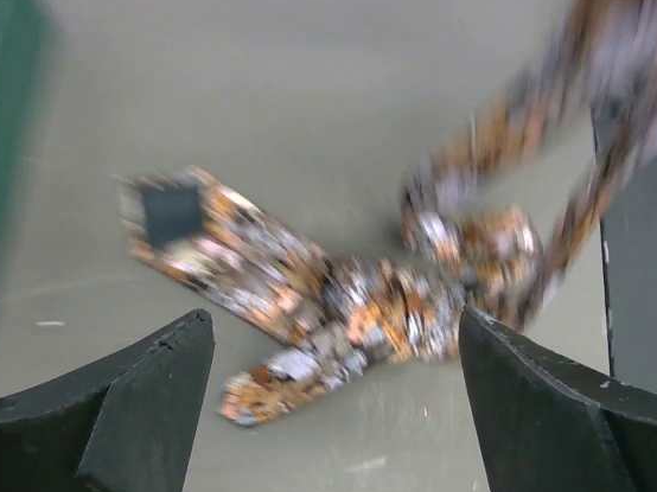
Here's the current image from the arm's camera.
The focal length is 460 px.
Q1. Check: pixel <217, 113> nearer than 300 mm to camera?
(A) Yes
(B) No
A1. (B) No

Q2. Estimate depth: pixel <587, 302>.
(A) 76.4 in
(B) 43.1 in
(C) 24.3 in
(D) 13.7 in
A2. (D) 13.7 in

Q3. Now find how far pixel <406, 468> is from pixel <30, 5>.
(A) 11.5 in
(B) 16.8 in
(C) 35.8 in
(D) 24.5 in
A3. (B) 16.8 in

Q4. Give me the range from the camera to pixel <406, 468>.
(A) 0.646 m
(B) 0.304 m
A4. (B) 0.304 m

